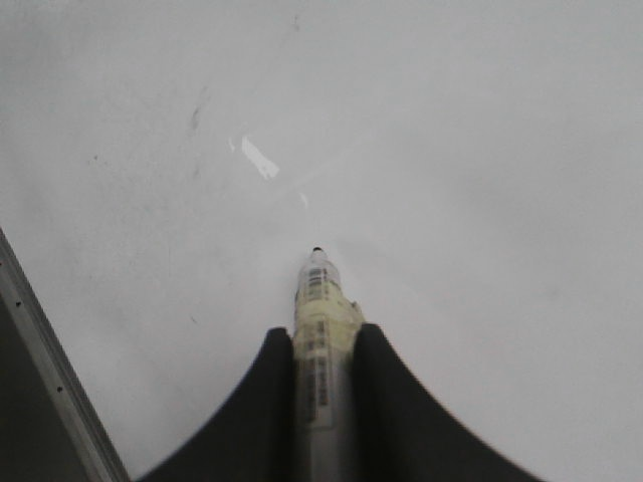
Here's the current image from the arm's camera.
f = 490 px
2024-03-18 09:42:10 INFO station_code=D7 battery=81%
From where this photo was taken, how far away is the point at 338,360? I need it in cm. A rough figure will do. It's about 11 centimeters away.
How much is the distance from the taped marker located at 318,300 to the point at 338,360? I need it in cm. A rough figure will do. I get 2 centimeters.
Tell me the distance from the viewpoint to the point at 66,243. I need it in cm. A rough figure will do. Somewhere near 31 centimeters.
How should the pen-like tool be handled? Hold it firmly and don't press the tip hard.
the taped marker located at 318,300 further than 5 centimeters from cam Yes.
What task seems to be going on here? Probably writing on or marking a white surface.
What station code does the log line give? D7
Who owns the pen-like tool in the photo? Can't tell from the photo.
